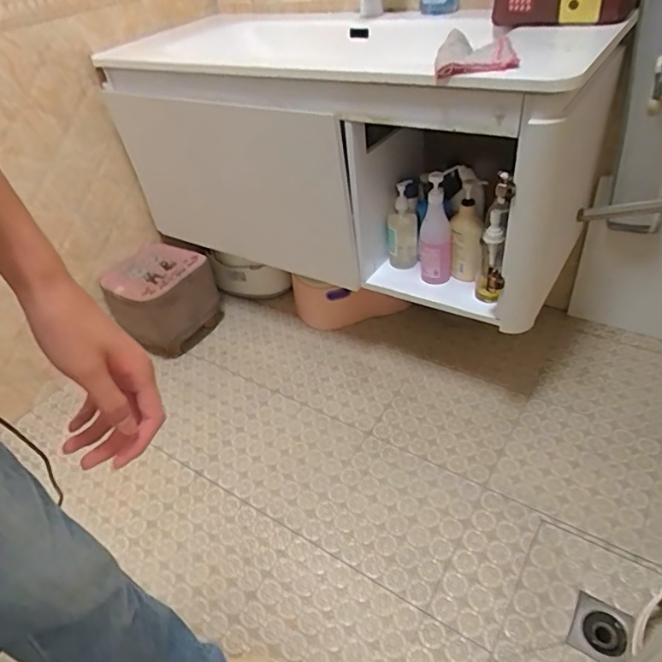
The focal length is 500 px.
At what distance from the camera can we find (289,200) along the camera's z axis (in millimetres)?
1216

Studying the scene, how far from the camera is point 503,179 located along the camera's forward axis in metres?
0.877

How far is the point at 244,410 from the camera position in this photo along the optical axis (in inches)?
55.30

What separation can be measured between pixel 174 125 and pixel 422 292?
76.5 cm

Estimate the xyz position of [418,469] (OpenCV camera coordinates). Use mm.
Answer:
(208, 327, 1187)

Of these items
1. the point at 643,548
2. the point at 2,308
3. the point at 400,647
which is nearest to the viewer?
the point at 400,647

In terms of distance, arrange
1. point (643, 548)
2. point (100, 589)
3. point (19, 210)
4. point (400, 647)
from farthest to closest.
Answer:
point (643, 548) → point (400, 647) → point (100, 589) → point (19, 210)

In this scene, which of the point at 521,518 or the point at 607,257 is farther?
the point at 607,257

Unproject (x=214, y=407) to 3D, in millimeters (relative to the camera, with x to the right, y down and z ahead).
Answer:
(-331, 217, 1422)

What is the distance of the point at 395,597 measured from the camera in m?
0.970

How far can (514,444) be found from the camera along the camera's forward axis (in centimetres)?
121.3

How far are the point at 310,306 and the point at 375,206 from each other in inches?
23.79

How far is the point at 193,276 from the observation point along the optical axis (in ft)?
5.095

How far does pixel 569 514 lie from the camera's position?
1.068 meters

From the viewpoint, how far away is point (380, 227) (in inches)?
49.11

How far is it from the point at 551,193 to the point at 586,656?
0.853 meters

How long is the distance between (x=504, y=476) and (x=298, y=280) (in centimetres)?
85.2

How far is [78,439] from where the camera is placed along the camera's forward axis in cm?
38.6

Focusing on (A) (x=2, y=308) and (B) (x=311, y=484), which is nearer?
(B) (x=311, y=484)

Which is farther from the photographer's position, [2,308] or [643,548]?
[2,308]

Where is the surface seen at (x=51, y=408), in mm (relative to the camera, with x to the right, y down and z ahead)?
(-852, 236, 1528)

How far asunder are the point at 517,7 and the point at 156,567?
140.0 cm

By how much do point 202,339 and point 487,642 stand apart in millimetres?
1199
